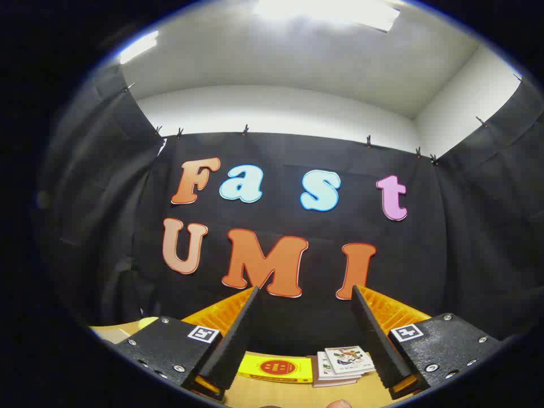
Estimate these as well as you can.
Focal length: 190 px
1. Relative to the camera, is the spot at (442,187) nearer than the spot at (345,306)? (Y/N)
N
2. How far is the spot at (443,166) from me, looking through this camera? No need to be exact. Spell it out.
eight hundred three millimetres
3. From this vantage point, how far off is the spot at (175,97)? No need to be exact. Spell it out.
one thousand eight hundred seventy millimetres
4. Please tell me the depth of the spot at (243,209) as seen from the camera. No need to be exact. Spell it out.
eight hundred seventy-nine millimetres
5. Where along the depth axis is the spot at (152,217), counting from the camera? No need to be exact. Spell it out.
nine hundred fifty-nine millimetres
